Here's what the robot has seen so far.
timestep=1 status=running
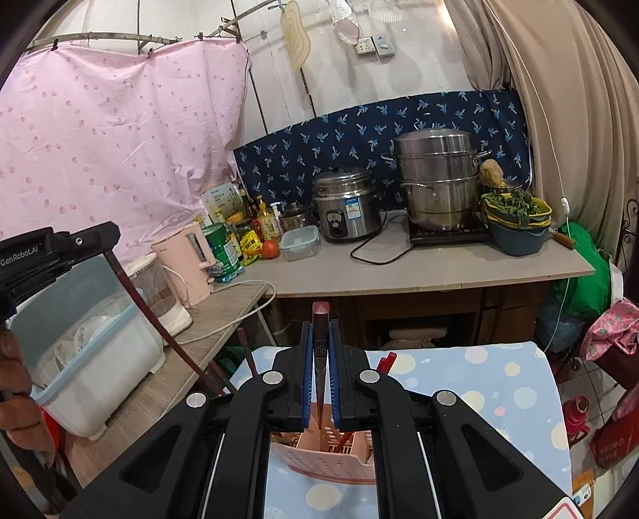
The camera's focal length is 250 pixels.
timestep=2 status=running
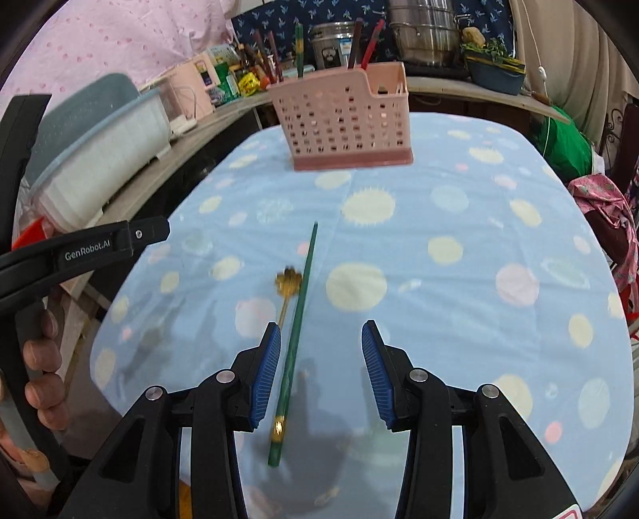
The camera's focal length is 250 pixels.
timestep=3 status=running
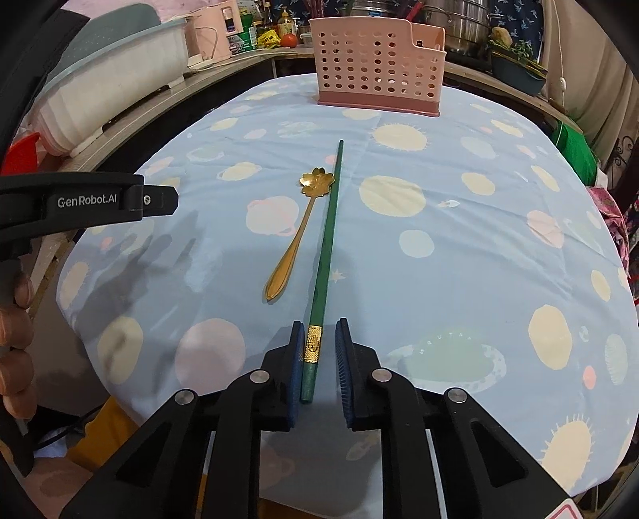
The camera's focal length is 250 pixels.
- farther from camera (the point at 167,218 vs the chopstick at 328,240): The point at 167,218
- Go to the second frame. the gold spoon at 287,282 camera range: 23 centimetres
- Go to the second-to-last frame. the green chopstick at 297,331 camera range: 20 centimetres
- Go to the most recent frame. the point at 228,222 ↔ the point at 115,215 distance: 11 centimetres
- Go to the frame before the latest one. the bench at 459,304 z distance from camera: 18 centimetres
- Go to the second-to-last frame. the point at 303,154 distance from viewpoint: 35 centimetres
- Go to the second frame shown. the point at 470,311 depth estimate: 17 centimetres
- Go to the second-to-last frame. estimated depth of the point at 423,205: 26 centimetres
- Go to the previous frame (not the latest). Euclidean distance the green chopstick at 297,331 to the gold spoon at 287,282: 5 centimetres
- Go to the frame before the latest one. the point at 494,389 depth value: 6 centimetres
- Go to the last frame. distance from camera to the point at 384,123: 26 centimetres
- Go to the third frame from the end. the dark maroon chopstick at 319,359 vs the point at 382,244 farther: The point at 382,244
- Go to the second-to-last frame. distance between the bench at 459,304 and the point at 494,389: 13 centimetres
